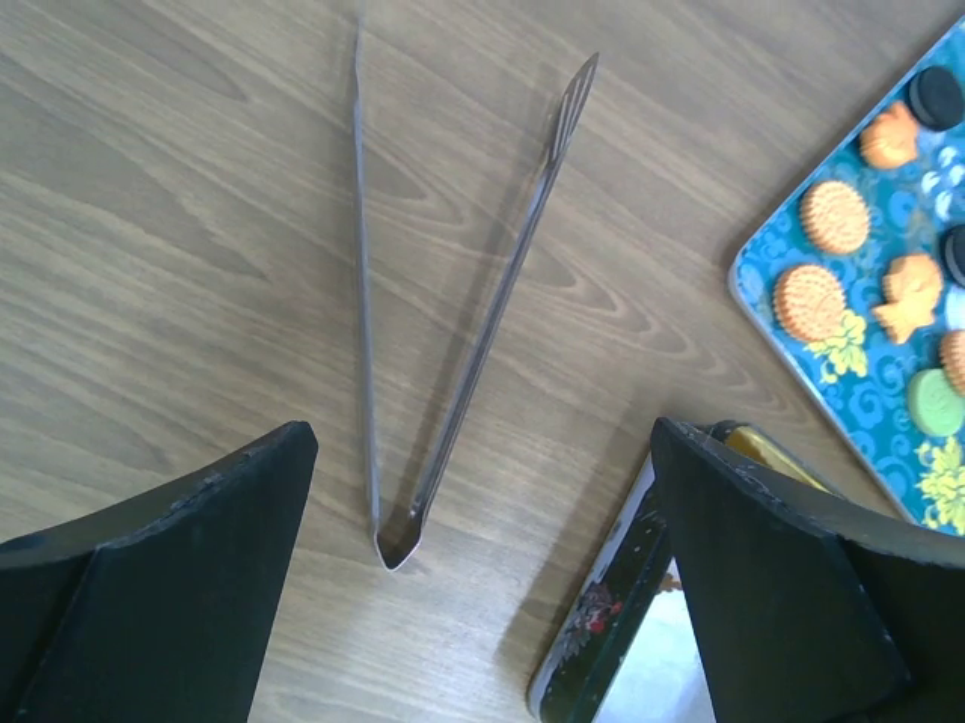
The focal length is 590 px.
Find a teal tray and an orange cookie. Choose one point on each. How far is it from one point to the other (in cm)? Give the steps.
Teal tray: at (855, 372), depth ≈ 37.1 cm
Orange cookie: at (808, 294), depth ≈ 35.2 cm
Gap in the image plane ≈ 6.2 cm
Depth gap = 37.1 − 35.2 = 1.9 cm
Distance = √(gap in the image plane² + depth gap²) = √(6.2² + 1.9²) = 6.5 cm
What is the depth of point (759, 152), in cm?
37.4
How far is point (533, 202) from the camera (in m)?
0.320
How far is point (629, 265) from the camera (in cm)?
33.4
